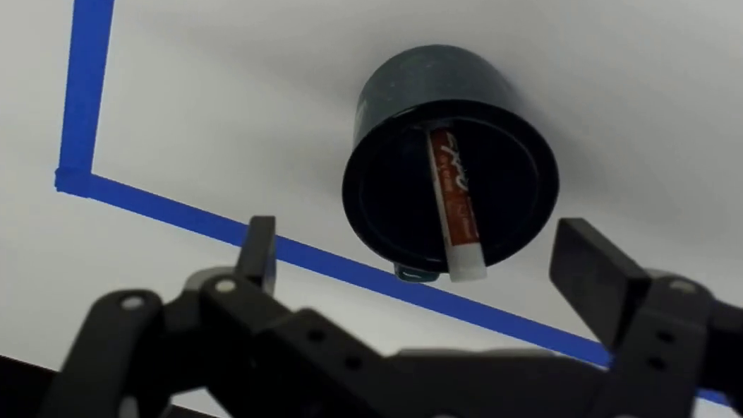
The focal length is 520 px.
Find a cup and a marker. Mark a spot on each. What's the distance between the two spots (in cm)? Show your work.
Cup: pixel (438, 77), depth ≈ 25.8 cm
Marker: pixel (455, 204), depth ≈ 26.6 cm
Difference across the image ≈ 6.5 cm
Depth difference = 26.6 − 25.8 = 0.8 cm
Distance = √(difference across the image² + depth difference²) = √(6.5² + 0.8²) = 6.5 cm
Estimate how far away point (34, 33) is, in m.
0.328
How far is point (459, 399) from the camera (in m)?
0.077
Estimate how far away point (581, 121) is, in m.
0.324
